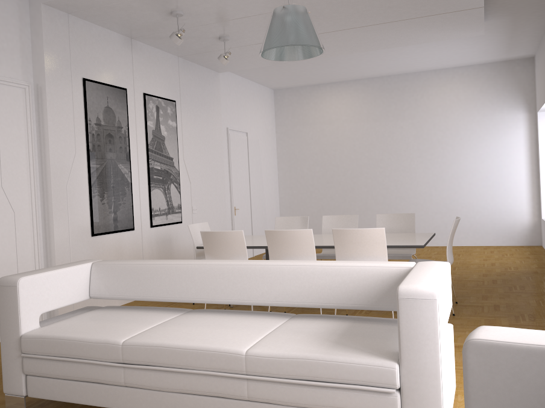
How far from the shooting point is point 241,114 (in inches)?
402

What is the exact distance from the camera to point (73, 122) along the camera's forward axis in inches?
227

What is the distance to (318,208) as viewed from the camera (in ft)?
38.0

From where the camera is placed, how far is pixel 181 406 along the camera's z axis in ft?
9.29

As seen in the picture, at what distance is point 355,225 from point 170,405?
432 cm

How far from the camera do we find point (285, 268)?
327 centimetres

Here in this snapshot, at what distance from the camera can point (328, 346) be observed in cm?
265

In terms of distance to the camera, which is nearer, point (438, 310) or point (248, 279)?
point (438, 310)

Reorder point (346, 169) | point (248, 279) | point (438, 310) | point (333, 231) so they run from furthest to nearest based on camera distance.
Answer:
point (346, 169) > point (333, 231) > point (248, 279) > point (438, 310)

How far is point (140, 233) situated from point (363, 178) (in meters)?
5.73

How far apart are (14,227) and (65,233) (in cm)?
53

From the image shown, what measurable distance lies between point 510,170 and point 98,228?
7715mm

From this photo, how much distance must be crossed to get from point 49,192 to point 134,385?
3.16 meters

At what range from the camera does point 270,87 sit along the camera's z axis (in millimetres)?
11524

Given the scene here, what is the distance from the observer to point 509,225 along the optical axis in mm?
10206

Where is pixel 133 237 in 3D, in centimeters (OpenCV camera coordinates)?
(-174, 42, 669)

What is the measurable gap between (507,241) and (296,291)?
27.0 ft

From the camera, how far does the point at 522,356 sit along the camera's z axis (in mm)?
1550

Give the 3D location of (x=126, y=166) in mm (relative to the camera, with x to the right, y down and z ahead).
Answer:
(-1805, -458, 6569)

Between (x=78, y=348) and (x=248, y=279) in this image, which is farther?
(x=248, y=279)

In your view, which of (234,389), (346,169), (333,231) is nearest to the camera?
(234,389)

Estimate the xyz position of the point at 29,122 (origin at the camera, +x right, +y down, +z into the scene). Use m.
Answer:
(-2.47, -0.83, 5.38)

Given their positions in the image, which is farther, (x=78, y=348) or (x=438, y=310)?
(x=78, y=348)
